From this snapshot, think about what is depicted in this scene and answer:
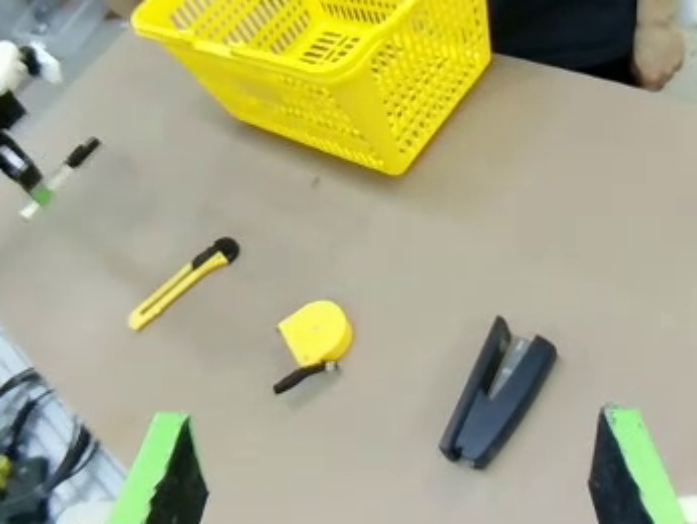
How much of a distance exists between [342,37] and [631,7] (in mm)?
392

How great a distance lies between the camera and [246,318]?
71.8 centimetres

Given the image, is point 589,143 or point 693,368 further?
point 589,143

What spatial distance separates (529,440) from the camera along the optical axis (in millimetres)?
542

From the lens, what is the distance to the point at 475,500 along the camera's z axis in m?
0.533

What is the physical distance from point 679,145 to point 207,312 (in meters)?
0.498

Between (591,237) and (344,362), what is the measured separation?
0.807 feet

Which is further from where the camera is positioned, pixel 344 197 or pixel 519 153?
pixel 344 197

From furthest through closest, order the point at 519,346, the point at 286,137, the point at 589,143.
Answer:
the point at 286,137
the point at 589,143
the point at 519,346

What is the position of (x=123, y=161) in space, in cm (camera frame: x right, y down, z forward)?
(-30.8, -13.3, 95.5)

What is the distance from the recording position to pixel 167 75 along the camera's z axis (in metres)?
1.038

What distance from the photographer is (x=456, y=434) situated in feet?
1.770

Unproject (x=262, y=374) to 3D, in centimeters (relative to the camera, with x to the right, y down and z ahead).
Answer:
(-8.1, 10.6, 67.4)

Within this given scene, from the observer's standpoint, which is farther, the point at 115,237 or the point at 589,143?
the point at 115,237

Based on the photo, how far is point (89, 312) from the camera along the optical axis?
815mm

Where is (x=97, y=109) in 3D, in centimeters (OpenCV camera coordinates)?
(-39.2, -23.1, 106.6)

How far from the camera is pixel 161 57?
107.4cm

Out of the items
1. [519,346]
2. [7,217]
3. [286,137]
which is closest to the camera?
[519,346]

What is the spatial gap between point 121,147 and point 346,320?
0.498 m

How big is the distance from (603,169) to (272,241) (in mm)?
345

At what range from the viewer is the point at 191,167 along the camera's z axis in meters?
0.886

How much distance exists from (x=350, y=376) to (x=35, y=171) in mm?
440

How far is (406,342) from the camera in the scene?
635mm
